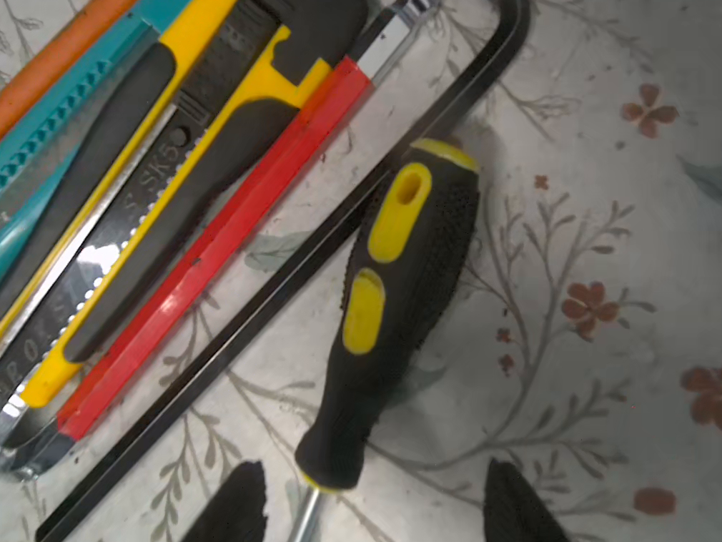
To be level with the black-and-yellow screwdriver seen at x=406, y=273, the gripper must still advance 2.9 cm.
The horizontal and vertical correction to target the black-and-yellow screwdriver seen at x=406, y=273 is 0.8 cm right and 2.8 cm up.
